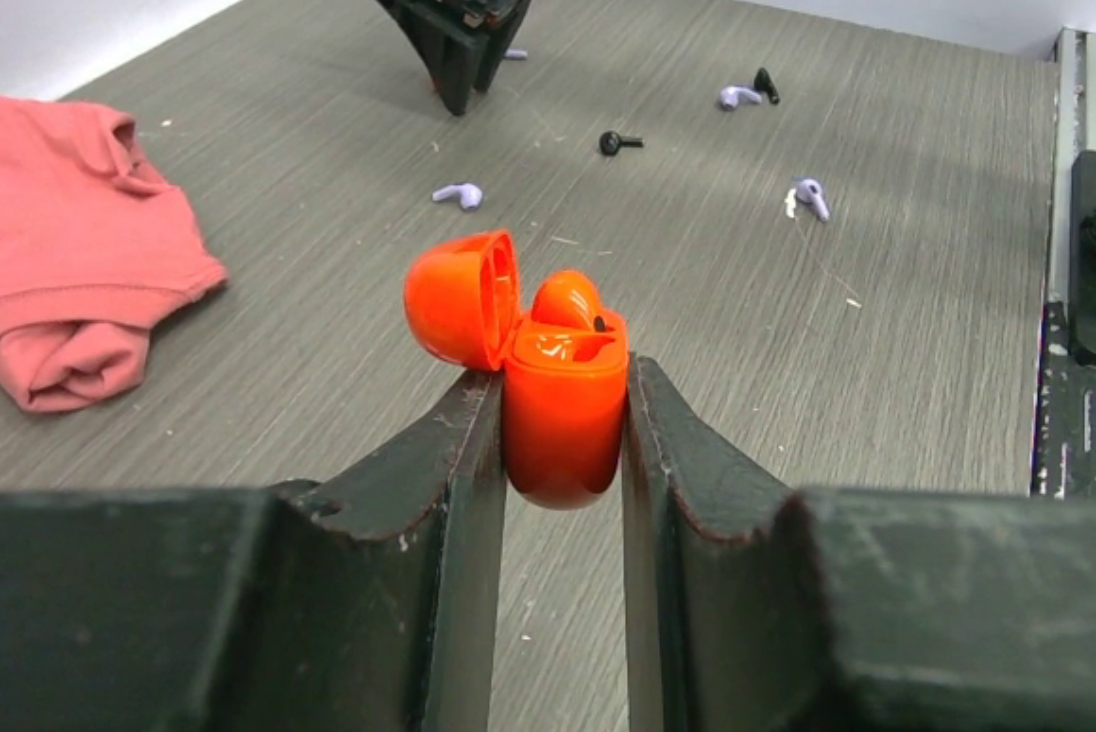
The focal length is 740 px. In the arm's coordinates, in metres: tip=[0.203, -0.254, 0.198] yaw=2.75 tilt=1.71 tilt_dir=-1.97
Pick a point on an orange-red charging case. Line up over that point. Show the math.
Orange-red charging case: at (558, 352)
Spot straight below the gripper: (558, 369)
Error right in the picture ≈ 0.001 m
Error up in the picture ≈ -0.013 m (as if seen from straight overhead; perspective puts the point's pixel above the landing spot)
Picture right, in the arm's axes = (cos(yaw), sin(yaw)) = (cos(2.75), sin(2.75)) = (-0.924, 0.382)
Picture up, in the arm's axes = (-sin(yaw), cos(yaw)) = (-0.382, -0.924)
Move = error right × picture right + error up × picture up = 0.001 × (-0.924, 0.382) + (-0.013) × (-0.382, -0.924) = (0.004, 0.012) m
Target = tip + move = (0.203, -0.254) + (0.004, 0.012) = (0.207, -0.242) m
Length of the move = √(0.004² + 0.012²) = 0.013 m
Lined up to begin with (within 0.02 m)? 0.013 < 0.02, so yes
